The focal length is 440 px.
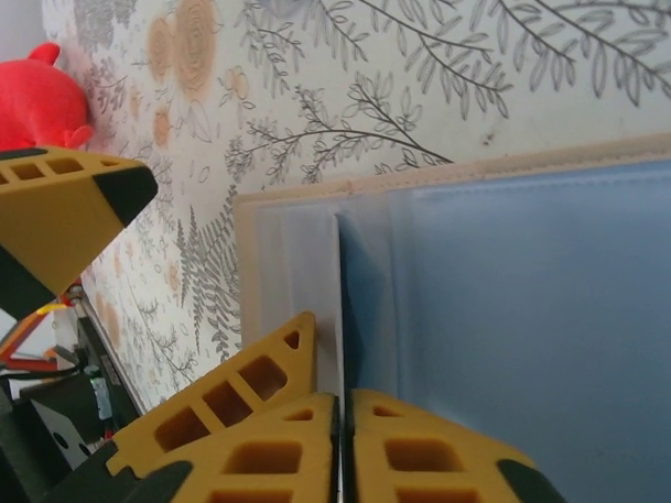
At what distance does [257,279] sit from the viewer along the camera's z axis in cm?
16.9

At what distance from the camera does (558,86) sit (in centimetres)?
8.0

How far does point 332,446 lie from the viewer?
0.225ft

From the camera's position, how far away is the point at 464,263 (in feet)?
0.320

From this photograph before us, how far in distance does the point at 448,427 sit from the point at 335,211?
0.241 ft

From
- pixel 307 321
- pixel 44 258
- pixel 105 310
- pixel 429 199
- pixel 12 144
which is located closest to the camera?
pixel 429 199

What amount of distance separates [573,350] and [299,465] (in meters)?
0.054

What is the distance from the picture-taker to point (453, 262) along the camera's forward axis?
100 mm

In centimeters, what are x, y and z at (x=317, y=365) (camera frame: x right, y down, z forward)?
(-0.5, 3.5, 13.2)

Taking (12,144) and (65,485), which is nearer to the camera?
(65,485)

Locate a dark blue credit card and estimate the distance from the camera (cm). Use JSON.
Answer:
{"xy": [345, 299], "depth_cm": 13.0}

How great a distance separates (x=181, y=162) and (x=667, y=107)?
199mm

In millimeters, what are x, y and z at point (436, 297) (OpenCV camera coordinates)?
(24, 11, 104)

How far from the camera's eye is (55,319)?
1.848ft

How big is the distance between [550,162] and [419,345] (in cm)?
5.3

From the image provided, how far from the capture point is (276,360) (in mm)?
114

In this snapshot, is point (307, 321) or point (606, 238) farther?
point (307, 321)

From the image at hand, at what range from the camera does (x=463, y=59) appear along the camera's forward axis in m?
0.094
